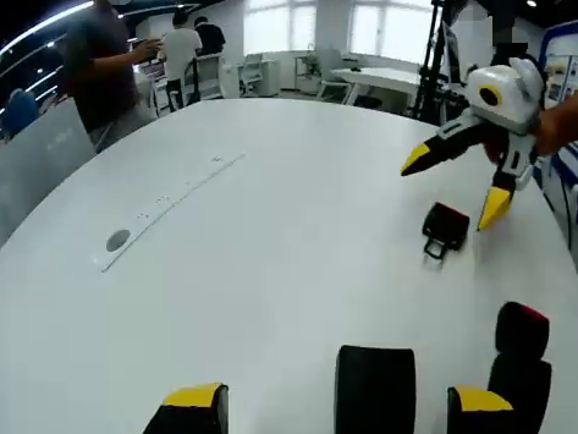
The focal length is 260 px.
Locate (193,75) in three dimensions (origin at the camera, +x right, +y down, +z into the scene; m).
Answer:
(-0.897, -1.300, 1.981)

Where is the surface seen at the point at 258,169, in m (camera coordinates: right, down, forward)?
(-0.049, -0.075, 0.398)

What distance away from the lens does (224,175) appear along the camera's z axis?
0.394 meters

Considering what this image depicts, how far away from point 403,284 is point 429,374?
0.288 ft

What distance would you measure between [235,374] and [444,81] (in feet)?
3.214

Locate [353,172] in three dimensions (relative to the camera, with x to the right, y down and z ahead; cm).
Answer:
(9.4, -6.7, 37.5)

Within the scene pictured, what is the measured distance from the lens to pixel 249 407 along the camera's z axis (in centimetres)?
14.0

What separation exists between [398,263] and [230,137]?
44.1 cm

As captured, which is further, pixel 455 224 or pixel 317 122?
pixel 317 122

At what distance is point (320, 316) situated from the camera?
0.639 feet

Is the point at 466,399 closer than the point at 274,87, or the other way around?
the point at 466,399

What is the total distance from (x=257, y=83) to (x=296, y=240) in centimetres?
436.2

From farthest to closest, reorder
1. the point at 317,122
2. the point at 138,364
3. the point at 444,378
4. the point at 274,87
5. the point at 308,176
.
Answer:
the point at 274,87 → the point at 317,122 → the point at 308,176 → the point at 138,364 → the point at 444,378

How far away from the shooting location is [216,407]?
0.077 meters

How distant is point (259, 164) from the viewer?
1.349ft

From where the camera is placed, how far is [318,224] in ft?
0.931

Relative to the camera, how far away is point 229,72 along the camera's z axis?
3021 mm

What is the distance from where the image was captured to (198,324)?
19.7cm

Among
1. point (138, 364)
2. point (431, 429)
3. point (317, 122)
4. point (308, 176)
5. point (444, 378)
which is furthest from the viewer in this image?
point (317, 122)

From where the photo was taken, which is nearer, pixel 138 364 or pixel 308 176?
pixel 138 364

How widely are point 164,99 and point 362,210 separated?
3.284 m

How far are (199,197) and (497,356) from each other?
0.385 m

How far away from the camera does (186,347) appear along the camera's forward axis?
0.589 feet
